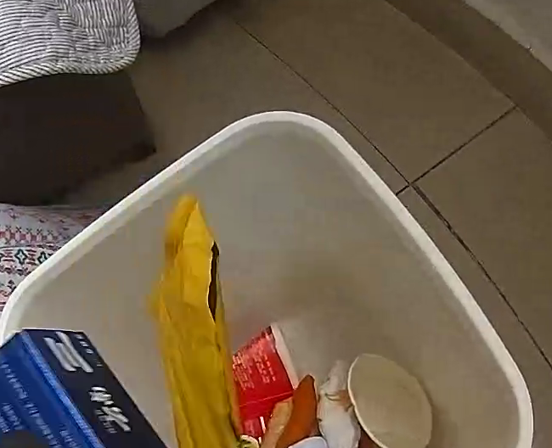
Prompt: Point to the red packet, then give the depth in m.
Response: (261, 374), 0.421 meters

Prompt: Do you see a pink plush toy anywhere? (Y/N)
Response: N

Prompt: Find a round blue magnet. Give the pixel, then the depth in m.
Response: I can't spot any round blue magnet.

